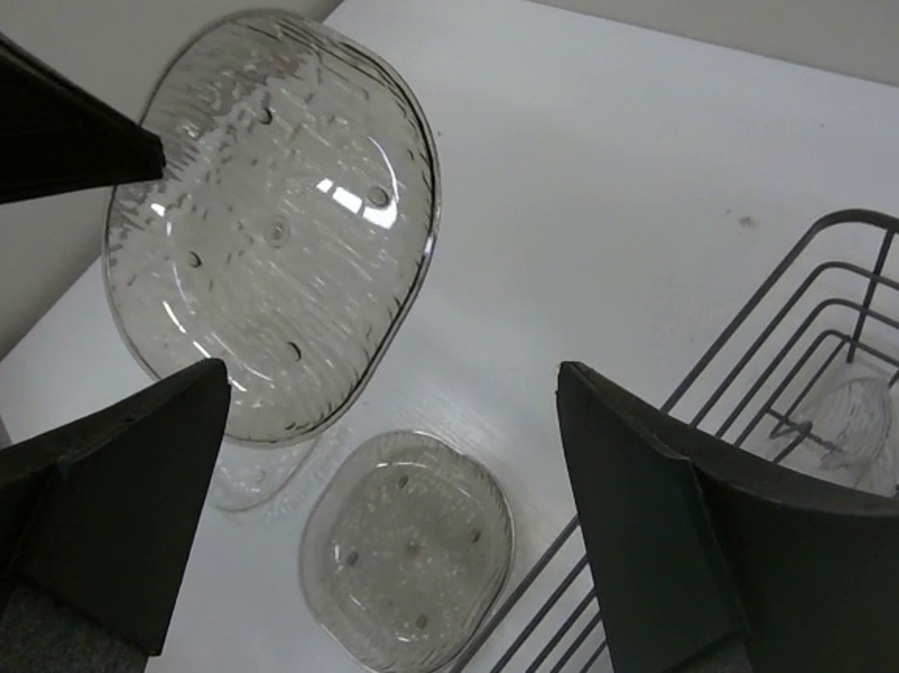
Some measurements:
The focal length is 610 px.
Is the dish rack located at (817, 323) on the left or right of the gripper as seen in the photo? Tell me briefly. Right, as far as I can tell.
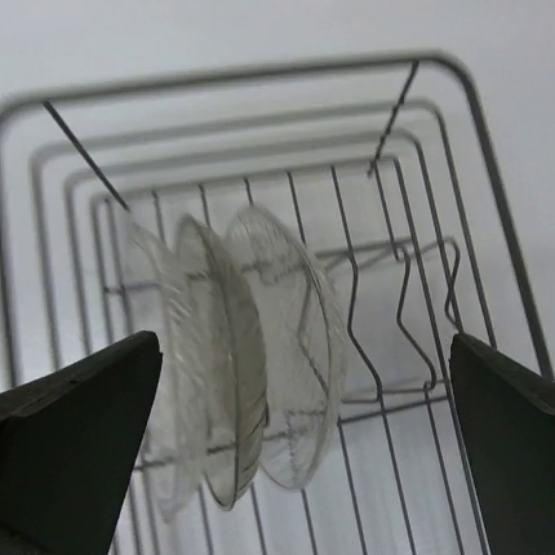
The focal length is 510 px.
Is the dish rack located at (364, 174) on the left or right of the gripper as seen in the photo? Tell me briefly. Right, as far as I can tell.
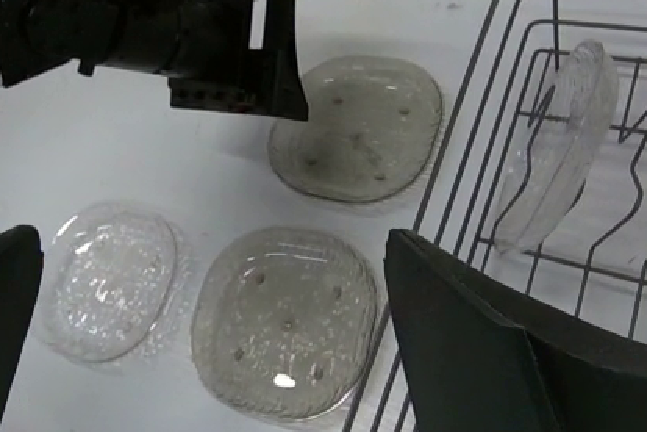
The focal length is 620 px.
Is the dish rack located at (632, 262) on the left or right of the gripper as seen in the photo? Tell me briefly. Right, as far as I can tell.
